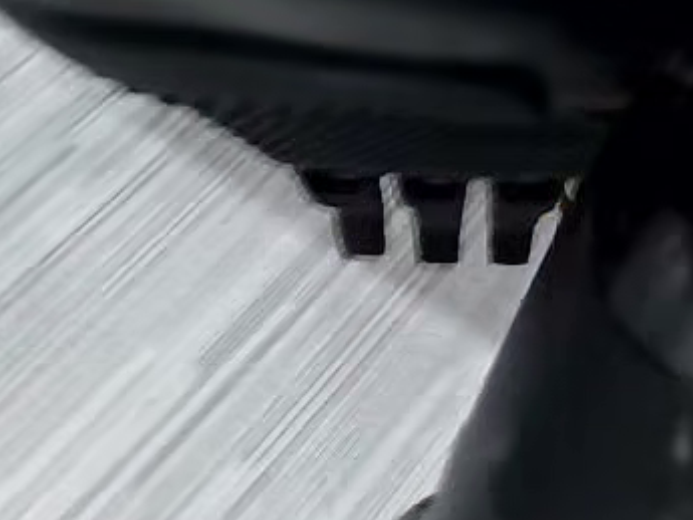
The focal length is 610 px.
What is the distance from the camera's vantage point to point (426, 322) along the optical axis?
0.739 metres

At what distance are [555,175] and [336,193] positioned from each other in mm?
79

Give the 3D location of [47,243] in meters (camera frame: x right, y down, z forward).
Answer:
(-0.394, -0.013, 0.961)

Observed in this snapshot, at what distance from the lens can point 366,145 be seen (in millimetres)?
73

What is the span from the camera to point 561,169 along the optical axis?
6.9cm

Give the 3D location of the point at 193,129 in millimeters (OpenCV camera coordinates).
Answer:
(-211, -183, 1010)

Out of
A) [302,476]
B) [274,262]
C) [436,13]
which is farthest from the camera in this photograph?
[274,262]

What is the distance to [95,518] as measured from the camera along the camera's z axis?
0.723 meters

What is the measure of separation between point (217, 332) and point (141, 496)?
209 millimetres

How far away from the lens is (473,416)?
76mm

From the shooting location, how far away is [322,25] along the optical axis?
0.053 m

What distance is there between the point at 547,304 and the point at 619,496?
2.1 centimetres

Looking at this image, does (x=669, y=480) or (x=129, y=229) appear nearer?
(x=669, y=480)

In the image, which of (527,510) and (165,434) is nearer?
(527,510)

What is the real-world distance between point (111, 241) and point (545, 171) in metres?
0.924

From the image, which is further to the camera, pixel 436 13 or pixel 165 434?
pixel 165 434

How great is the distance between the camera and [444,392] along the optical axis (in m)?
0.685

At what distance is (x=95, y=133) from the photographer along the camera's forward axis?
3.458 ft

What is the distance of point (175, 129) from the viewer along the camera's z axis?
101.9cm

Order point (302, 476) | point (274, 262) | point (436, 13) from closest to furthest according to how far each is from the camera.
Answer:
point (436, 13)
point (302, 476)
point (274, 262)

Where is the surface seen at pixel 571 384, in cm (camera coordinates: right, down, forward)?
(2.2, 1.2, 5.6)

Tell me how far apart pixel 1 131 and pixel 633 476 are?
3.924 ft
